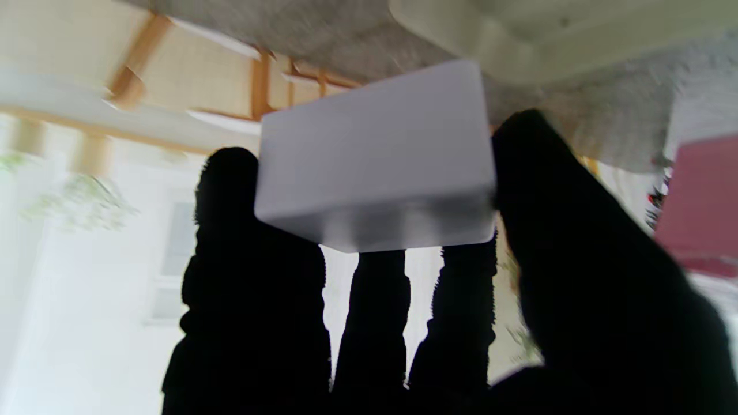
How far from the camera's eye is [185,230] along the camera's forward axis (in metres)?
0.388

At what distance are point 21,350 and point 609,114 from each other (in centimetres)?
84.9

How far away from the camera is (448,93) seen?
2.91 inches

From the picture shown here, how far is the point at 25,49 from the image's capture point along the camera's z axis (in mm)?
333

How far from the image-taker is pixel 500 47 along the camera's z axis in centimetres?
35.5

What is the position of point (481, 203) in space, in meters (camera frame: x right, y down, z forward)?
(0.028, -0.001, 0.075)

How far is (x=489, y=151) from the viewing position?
0.069 metres

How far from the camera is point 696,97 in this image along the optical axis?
0.432 metres

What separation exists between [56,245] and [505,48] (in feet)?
1.771

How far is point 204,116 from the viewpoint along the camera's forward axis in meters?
0.420

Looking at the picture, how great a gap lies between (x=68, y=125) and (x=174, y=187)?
0.124 meters

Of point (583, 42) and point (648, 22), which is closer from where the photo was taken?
point (648, 22)

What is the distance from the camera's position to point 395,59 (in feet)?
1.466

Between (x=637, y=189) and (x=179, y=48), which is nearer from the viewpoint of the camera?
(x=179, y=48)

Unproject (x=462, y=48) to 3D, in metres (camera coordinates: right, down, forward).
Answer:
(0.107, -0.171, 0.331)

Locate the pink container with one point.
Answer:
(700,195)

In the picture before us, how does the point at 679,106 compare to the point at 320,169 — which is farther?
the point at 679,106
